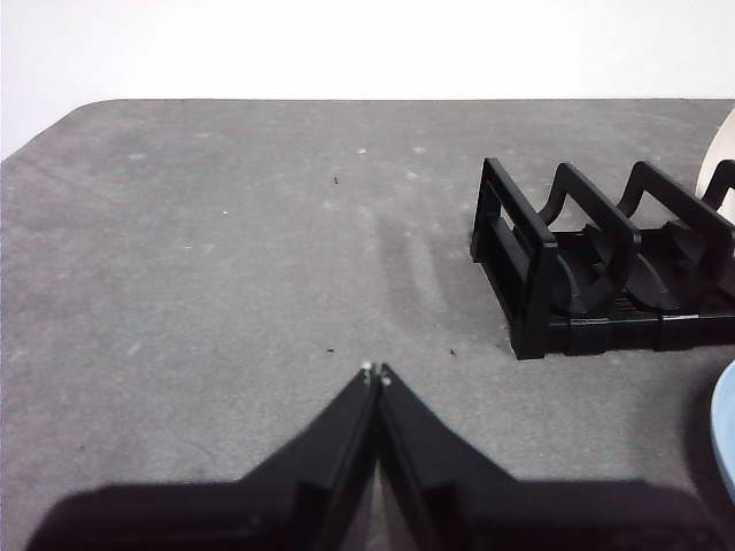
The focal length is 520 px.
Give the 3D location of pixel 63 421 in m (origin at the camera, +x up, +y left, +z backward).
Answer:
(-0.073, 0.156, -0.262)

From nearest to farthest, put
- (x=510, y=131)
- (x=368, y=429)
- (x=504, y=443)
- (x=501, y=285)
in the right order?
(x=368, y=429) < (x=504, y=443) < (x=501, y=285) < (x=510, y=131)

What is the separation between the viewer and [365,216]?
45.7 centimetres

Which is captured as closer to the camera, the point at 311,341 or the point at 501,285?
the point at 311,341

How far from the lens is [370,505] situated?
0.23 m

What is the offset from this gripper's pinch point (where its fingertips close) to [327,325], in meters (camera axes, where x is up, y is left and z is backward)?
(-0.004, 0.030, -0.197)

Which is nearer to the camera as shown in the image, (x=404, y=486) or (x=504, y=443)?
(x=404, y=486)

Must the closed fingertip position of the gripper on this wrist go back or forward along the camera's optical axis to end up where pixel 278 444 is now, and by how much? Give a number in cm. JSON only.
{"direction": "forward", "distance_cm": 12.1}

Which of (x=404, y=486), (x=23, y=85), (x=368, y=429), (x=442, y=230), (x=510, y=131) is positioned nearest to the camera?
(x=404, y=486)

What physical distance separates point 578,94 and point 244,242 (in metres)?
0.61

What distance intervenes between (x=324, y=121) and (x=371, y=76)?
135 mm

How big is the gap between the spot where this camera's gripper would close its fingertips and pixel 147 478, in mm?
160

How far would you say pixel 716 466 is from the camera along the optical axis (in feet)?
0.82

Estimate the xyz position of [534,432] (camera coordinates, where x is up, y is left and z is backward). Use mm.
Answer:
(-79, -80, -264)

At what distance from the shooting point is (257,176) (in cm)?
52.0

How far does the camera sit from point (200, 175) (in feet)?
1.71

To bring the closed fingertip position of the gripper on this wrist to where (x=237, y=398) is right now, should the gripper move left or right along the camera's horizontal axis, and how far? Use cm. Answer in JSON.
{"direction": "left", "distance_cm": 7.4}

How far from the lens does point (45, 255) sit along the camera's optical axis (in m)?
0.39

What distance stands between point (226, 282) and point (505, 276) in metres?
0.19

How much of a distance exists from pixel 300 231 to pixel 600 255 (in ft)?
0.76

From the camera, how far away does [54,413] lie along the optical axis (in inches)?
10.47

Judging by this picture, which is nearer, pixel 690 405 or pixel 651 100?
pixel 690 405

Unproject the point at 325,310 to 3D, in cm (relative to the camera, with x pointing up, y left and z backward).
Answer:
(-2.3, 3.3, -34.2)

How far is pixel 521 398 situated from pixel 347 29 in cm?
61.1

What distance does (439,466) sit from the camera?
8.2cm

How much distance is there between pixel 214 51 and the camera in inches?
28.52

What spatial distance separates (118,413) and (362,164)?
0.36 meters
